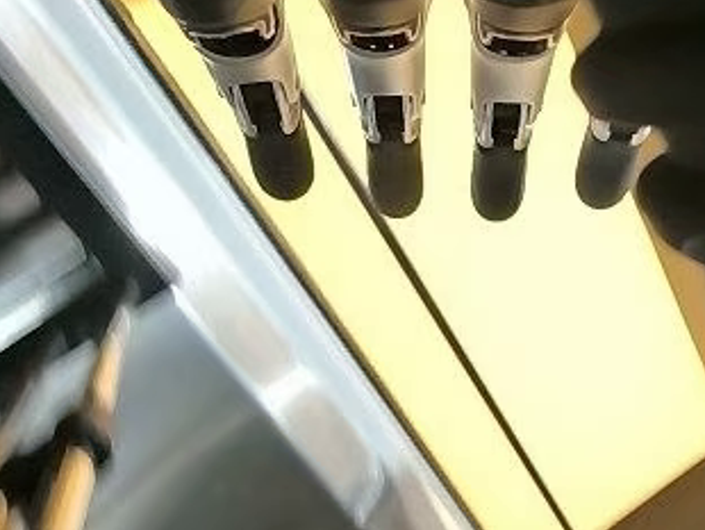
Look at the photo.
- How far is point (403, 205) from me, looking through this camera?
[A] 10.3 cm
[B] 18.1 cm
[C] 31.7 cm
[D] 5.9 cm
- B
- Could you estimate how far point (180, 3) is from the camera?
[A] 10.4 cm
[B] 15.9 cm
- A
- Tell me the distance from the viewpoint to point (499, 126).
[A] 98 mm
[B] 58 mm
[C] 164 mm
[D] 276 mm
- C
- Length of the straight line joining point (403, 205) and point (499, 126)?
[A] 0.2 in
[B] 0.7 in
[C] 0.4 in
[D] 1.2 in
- D
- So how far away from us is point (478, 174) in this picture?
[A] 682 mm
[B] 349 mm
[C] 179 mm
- C
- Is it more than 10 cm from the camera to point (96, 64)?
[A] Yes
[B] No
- A
